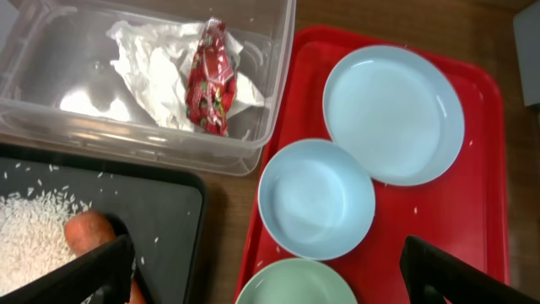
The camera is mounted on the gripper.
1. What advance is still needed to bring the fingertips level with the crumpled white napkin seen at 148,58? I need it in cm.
23.8 cm
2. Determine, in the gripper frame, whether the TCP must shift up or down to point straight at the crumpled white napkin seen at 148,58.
up
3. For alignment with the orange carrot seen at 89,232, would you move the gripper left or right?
left
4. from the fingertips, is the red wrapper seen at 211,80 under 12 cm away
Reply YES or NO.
NO
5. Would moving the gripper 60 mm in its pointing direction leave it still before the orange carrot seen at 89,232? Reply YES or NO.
YES
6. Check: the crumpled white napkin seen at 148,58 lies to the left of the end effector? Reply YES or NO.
YES
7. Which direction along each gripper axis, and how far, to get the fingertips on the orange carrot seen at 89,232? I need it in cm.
16.8 cm to the left, 10.5 cm down, 12.2 cm forward
